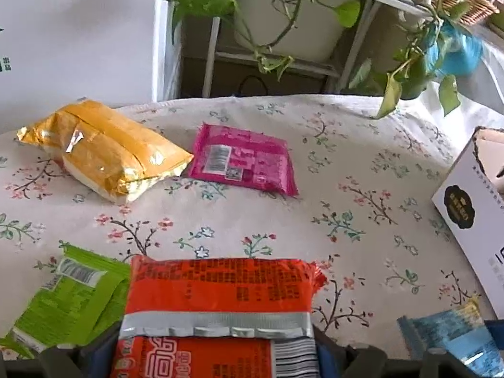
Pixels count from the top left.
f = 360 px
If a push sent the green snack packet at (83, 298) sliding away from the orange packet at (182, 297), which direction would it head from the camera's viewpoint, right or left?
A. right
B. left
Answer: B.
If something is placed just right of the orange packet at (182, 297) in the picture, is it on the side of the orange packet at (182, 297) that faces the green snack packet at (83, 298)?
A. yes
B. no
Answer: B.
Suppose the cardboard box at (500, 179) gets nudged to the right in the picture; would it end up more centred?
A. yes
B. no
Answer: B.
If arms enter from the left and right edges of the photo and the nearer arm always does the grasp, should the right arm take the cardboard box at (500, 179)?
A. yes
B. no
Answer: A.
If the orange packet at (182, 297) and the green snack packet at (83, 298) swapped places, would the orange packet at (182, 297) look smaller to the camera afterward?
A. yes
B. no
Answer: A.
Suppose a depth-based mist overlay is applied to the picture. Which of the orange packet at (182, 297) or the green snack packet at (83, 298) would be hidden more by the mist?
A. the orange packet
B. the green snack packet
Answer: B.
